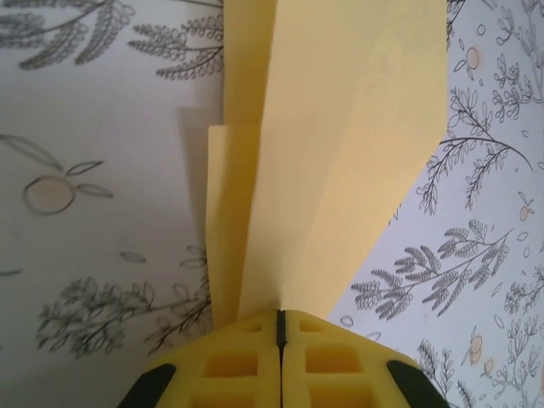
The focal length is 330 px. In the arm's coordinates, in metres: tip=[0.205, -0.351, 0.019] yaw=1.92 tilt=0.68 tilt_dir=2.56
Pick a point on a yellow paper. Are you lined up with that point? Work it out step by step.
Yellow paper: pixel (233, 144)
Spot straight below the gripper: (272, 319)
Gap right in the image ≈ -0.014 m
Gap up in the image ≈ 0.050 m
Image right, in the arm's axes = (cos(yaw), sin(yaw)) = (cos(1.92), sin(1.92)) = (-0.342, 0.940)
Image up, in the arm's axes = (-sin(yaw), cos(yaw)) = (-0.940, -0.342)
Move = gap right * image right + gap up * image up = -0.014 * (-0.342, 0.940) + 0.050 * (-0.940, -0.342) = (-0.042, -0.030) m
Target = tip + move = (0.205, -0.351) + (-0.042, -0.030) = (0.163, -0.381) m
Distance to move = sqrt((-0.042)^2 + (-0.030)^2) = 0.052 m
Lined up (within 0.02 m)? 0.052 >= 0.02, so no
